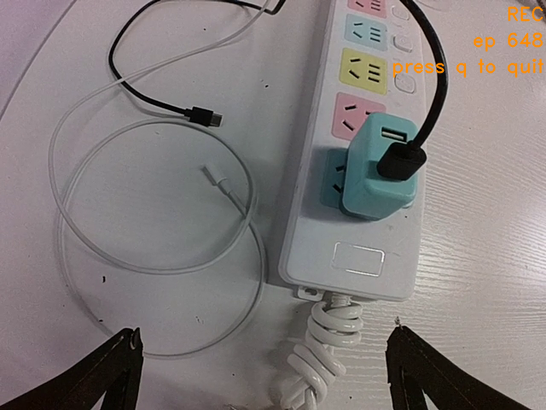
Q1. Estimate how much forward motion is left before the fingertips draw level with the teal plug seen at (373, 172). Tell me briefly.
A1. Estimated 4.4 centimeters.

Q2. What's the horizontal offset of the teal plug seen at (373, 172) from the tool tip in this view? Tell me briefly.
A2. Just about 4.4 centimeters to the right.

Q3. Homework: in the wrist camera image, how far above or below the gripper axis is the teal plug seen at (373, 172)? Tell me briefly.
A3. Just 5.0 centimeters up.

